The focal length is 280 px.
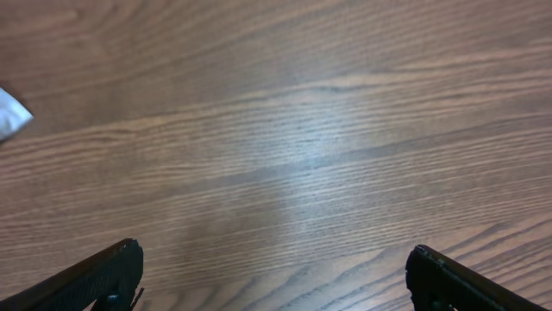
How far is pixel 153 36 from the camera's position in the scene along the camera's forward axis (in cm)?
27.1

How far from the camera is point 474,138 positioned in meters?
0.26

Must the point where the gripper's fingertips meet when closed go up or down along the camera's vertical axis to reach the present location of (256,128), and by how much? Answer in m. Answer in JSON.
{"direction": "up", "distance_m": 0.060}

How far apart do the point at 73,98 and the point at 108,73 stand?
0.04 metres

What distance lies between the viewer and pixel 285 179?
0.26 m

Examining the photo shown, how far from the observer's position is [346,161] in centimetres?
25.8

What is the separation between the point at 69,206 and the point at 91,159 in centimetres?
4.6

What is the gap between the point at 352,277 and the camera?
244 millimetres

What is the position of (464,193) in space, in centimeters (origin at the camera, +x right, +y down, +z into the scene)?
(17.3, 3.4, 25.6)

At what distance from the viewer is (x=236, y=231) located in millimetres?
248

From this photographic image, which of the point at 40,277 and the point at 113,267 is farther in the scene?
the point at 40,277

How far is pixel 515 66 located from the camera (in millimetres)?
274

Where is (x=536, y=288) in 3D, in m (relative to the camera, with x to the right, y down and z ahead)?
(0.229, 0.117, 0.245)

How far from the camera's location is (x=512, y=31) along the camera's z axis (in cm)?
27.9

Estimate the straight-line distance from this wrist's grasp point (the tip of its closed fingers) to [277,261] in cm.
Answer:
16.1

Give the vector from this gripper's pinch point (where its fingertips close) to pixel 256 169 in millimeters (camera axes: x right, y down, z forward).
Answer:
(-18, -21, 160)

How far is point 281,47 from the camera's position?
10.72 inches

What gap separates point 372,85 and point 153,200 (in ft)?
0.76

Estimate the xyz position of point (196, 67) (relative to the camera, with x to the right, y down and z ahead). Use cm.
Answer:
(-7.8, -8.5, 26.8)

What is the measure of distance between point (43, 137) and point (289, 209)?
0.774ft

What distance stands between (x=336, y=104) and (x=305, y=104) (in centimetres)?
3.0

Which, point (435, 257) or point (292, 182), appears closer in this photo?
point (435, 257)

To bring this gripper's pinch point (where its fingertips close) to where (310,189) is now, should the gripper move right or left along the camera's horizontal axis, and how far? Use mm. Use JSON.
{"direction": "right", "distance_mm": 31}

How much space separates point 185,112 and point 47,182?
13.9cm

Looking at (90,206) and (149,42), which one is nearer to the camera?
(90,206)
